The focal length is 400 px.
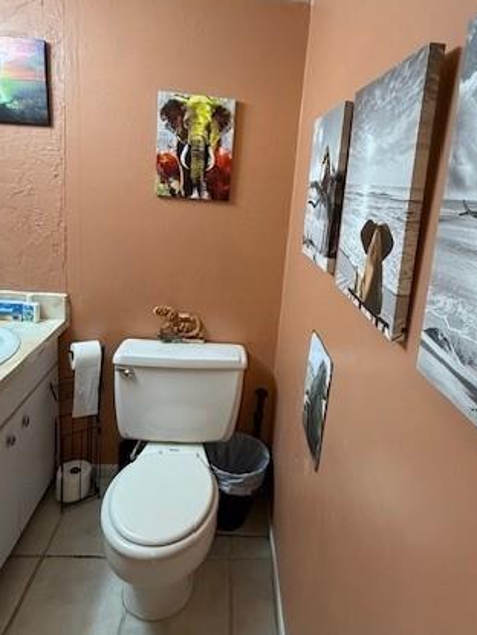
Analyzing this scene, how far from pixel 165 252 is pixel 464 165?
144cm

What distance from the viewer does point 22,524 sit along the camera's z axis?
67.9 inches

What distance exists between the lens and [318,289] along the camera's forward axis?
117 cm

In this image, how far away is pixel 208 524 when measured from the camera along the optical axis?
1.43 metres

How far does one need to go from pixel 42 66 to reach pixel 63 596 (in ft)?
6.53

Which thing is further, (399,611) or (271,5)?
(271,5)

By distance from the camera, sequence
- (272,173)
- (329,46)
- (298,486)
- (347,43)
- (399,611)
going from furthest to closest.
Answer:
(272,173) > (298,486) > (329,46) > (347,43) > (399,611)

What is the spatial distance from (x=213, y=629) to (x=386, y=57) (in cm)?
183

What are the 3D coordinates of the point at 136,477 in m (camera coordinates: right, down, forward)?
(-0.36, 0.55, 1.55)

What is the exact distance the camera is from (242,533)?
192 centimetres

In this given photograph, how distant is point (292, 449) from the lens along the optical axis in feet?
4.87

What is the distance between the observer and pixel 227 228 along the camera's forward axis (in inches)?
67.6

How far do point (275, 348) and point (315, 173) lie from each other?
3.10 feet

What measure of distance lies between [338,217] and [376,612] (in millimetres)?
768

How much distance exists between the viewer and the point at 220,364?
170cm

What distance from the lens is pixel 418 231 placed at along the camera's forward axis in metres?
0.57

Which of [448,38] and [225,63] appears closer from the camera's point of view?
[448,38]

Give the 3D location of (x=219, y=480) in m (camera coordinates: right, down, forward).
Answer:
(-0.07, 0.65, 1.78)

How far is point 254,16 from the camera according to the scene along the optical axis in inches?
56.2

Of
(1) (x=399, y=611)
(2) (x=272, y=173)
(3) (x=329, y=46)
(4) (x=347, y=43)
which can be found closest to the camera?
(1) (x=399, y=611)

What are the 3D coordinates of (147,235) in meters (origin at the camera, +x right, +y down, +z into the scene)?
(-0.40, -0.37, 1.73)

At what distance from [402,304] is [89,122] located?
4.95 ft

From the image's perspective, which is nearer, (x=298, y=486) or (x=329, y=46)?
(x=329, y=46)
